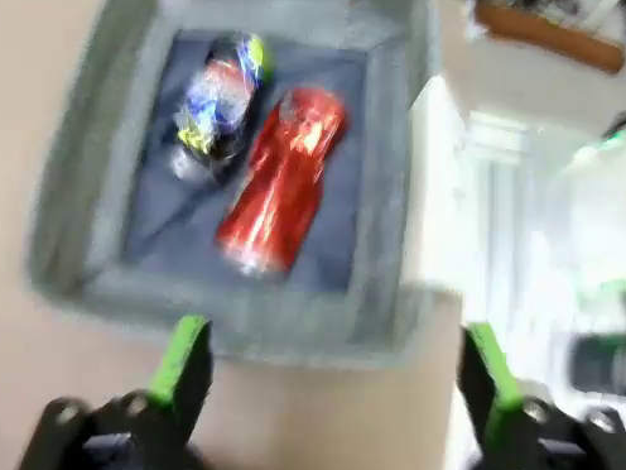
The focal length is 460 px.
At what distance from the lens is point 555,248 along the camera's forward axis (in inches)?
18.15

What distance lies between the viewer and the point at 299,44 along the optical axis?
0.353 m

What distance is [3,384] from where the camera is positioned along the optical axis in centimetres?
28.9

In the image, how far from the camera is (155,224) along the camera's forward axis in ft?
1.034

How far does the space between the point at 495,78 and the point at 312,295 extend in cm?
138.9

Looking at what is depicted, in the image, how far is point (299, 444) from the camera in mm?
296

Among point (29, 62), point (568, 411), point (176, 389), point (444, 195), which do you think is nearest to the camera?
point (176, 389)

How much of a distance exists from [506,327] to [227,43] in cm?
39.0

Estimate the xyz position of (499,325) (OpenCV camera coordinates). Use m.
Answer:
(0.198, 0.097, 0.456)

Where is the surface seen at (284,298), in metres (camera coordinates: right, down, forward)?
(-0.019, 0.043, 0.307)

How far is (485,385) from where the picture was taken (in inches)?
4.39

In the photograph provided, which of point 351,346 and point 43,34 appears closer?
point 351,346

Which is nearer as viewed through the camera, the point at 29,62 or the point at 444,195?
the point at 444,195

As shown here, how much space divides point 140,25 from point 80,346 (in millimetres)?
249

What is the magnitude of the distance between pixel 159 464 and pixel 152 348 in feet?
0.797

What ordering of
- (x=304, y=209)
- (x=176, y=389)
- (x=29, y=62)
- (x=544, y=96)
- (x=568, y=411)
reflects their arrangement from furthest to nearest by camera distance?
(x=544, y=96) > (x=568, y=411) > (x=29, y=62) > (x=304, y=209) > (x=176, y=389)

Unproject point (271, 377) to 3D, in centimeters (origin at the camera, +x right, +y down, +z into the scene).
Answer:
(-2.8, 9.8, 30.5)

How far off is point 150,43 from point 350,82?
0.164 meters

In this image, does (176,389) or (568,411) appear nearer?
(176,389)

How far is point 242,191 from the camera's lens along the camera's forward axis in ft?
0.942

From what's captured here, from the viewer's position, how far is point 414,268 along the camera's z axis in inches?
9.77

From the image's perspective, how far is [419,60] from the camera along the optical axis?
296 mm

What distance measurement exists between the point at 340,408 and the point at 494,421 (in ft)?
0.709
